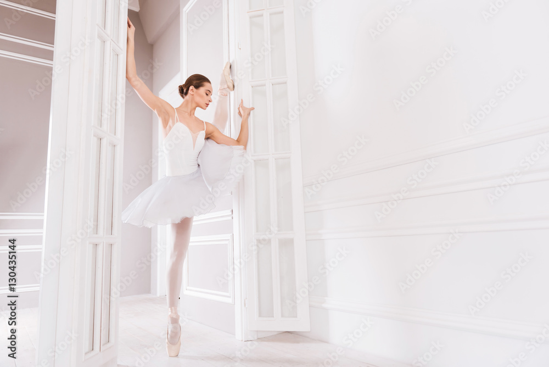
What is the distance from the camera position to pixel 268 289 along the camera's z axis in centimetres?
207

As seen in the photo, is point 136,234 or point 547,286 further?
point 136,234

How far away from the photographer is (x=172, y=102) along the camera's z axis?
423 centimetres

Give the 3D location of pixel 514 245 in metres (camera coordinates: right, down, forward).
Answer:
(0.90, 0.23, 1.21)

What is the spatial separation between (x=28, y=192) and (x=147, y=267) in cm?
159

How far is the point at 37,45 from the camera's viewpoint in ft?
11.7

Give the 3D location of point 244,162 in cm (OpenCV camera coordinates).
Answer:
(-20, -13, 207)

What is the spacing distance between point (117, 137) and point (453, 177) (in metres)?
1.60

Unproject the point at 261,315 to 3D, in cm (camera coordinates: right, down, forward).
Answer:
(-8, 83, 204)

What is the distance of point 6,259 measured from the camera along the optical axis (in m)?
3.16

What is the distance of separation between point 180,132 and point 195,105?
0.32 metres

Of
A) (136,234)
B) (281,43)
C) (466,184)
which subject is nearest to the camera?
(466,184)

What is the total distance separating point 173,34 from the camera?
4.18m

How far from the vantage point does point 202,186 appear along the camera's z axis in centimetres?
196

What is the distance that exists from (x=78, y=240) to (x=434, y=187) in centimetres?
153

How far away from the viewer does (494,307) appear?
4.10ft

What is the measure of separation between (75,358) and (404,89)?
185cm

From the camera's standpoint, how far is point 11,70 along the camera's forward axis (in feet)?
11.3

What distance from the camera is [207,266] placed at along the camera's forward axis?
8.18 feet

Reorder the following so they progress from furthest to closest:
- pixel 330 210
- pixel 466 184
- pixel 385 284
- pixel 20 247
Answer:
1. pixel 20 247
2. pixel 330 210
3. pixel 385 284
4. pixel 466 184

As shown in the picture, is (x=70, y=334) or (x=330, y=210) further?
(x=330, y=210)

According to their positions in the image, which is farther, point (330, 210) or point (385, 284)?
point (330, 210)

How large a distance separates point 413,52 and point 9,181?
3.87m
